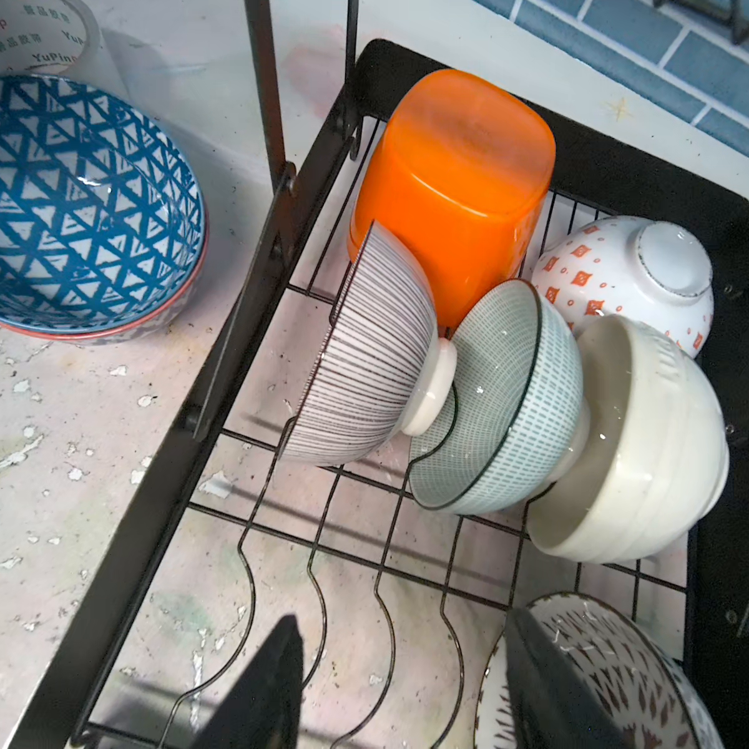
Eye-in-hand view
Considering only the image's vertical axis, to reach the orange bowl located at (x=451, y=175), which way does the dark-patterned bowl located at (x=613, y=675) need to move?
[A] down
[B] up
[B]
Based on the image, should the gripper go right or left to line up with the dark-patterned bowl located at (x=613, y=675)?
[A] right
[B] left
[A]
Which side of the dark-patterned bowl located at (x=613, y=675) is the orange bowl located at (x=451, y=175) on in the image, left or right?
[A] left
[B] right
[A]
